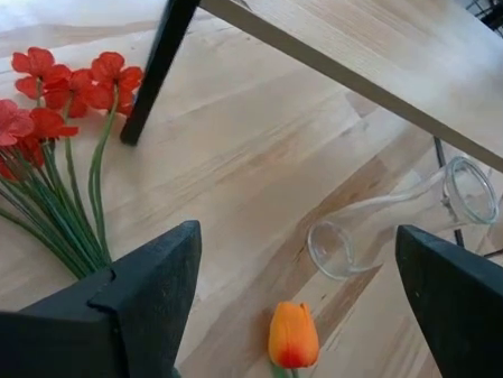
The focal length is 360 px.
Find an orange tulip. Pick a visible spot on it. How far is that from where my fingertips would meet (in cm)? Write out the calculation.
Where the fingertips would meet: pixel (305, 242), depth ≈ 11.0 cm
Orange tulip: pixel (292, 333), depth ≈ 25.1 cm
Ahead = object depth − fingertip depth = 25.1 − 11.0 = 14.1 cm
Right of the fingertips ≈ 0.5 cm
Down from the fingertips ≈ 8.8 cm
Distance = √(ahead² + right² + down²) = √(14.1² + 0.5² + 8.8²) = 16.6 cm
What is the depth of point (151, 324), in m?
0.07
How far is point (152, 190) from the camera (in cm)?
27.4
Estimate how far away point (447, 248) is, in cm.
8.8
